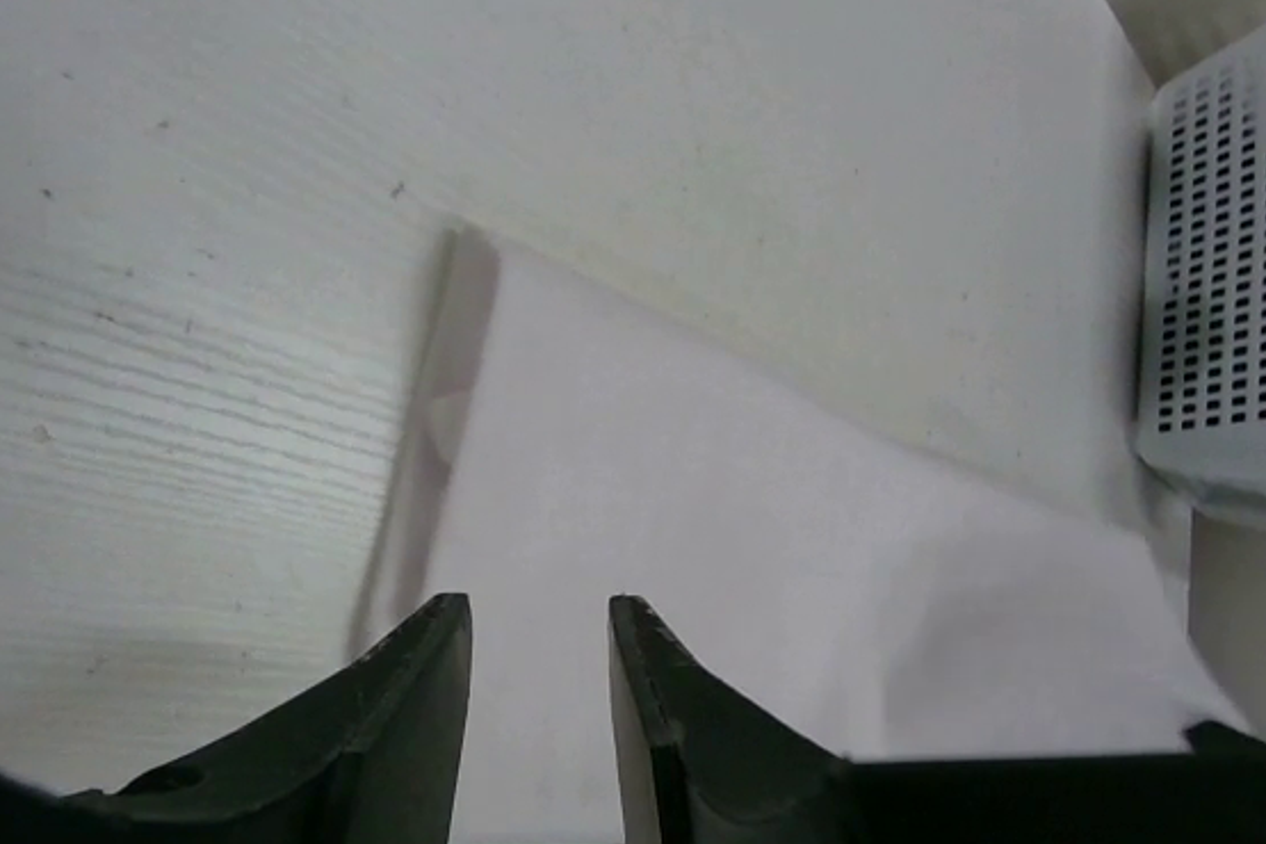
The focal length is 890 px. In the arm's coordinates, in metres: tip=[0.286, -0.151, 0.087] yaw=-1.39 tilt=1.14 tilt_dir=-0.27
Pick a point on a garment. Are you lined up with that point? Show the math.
Garment: at (763, 550)
Spot straight below the gripper: (321, 606)
Error right in the image ≈ 0.168 m
Error up in the image ≈ 0.016 m
Image right, in the arm's axes = (cos(yaw), sin(yaw)) = (cos(-1.39), sin(-1.39)) = (0.180, -0.984)
Image up, in the arm's axes = (-sin(yaw), cos(yaw)) = (0.984, 0.180)
Move = error right × image right + error up × image up = 0.168 × (0.180, -0.984) + 0.016 × (0.984, 0.180) = (0.046, -0.162) m
New position = tip + move = (0.286, -0.151) + (0.046, -0.162) = (0.332, -0.313) m
Distance to move = √(0.046² + (-0.162)²) = 0.168 m
Lined up (within 0.02 m)? 0.168 ≥ 0.02, so no
